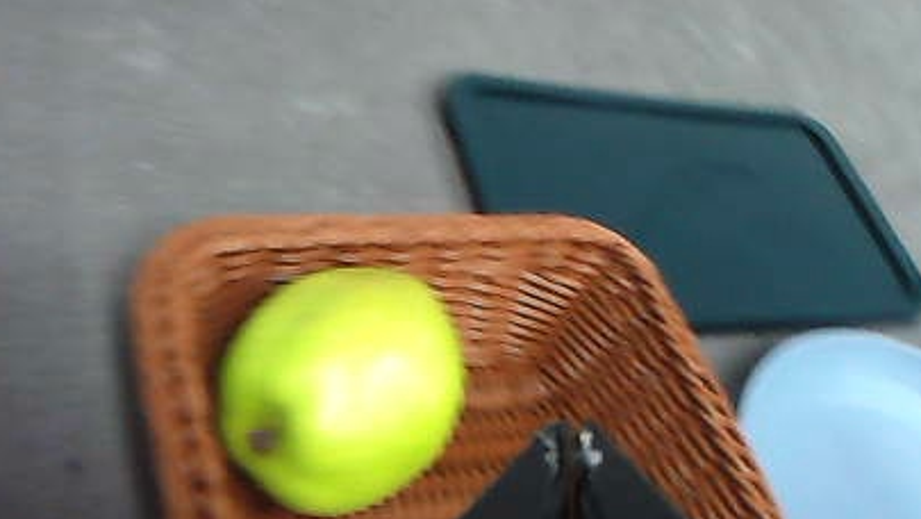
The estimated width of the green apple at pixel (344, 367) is 7.2cm.
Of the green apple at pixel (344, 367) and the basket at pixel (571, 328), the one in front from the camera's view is the green apple.
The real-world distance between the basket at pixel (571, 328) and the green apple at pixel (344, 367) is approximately 13.9cm.
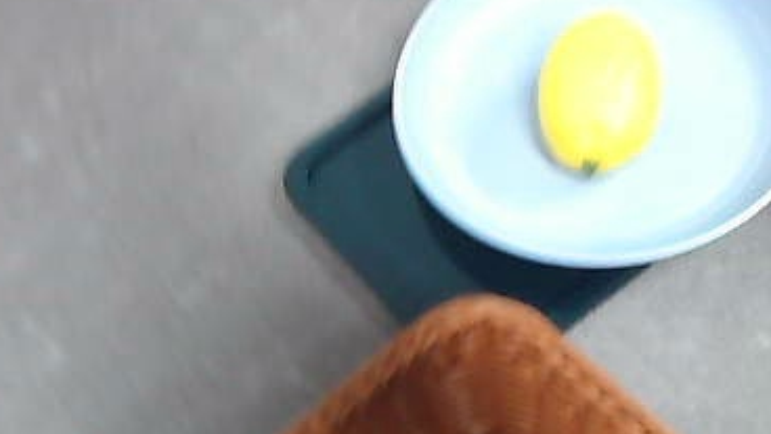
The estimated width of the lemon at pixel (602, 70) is 5.6cm.
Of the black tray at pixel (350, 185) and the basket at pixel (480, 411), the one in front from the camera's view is the basket.
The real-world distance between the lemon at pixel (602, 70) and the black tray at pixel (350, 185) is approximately 13.7cm.
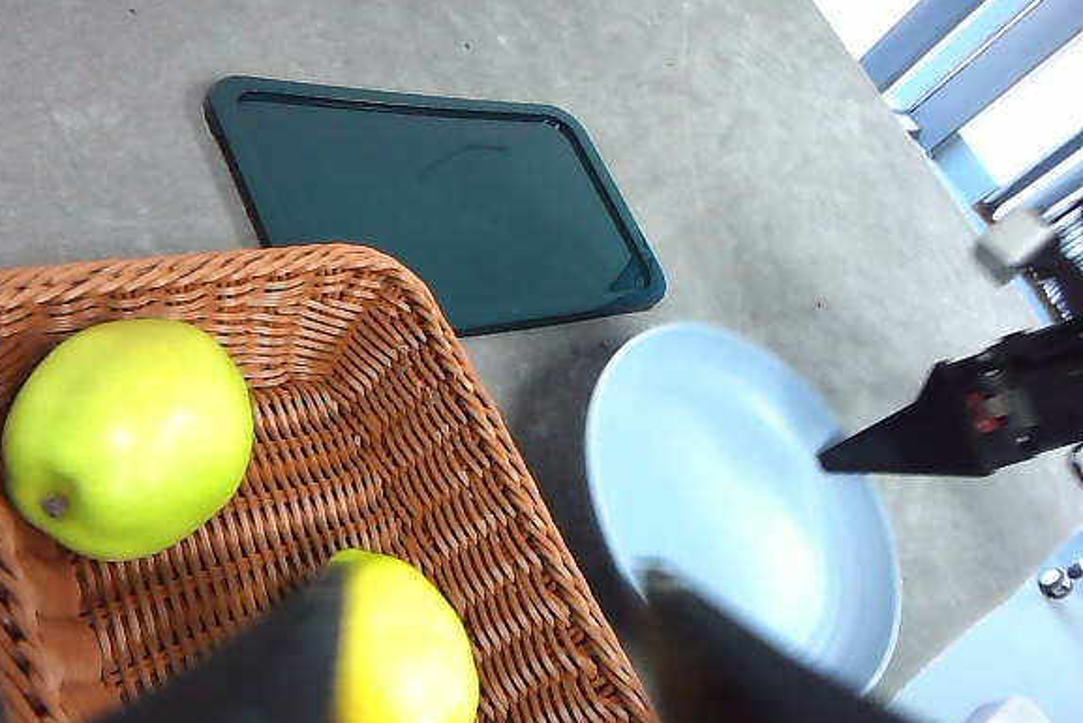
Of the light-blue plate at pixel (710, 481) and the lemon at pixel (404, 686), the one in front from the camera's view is the lemon.
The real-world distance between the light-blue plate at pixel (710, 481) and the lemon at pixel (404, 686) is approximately 27.3cm.
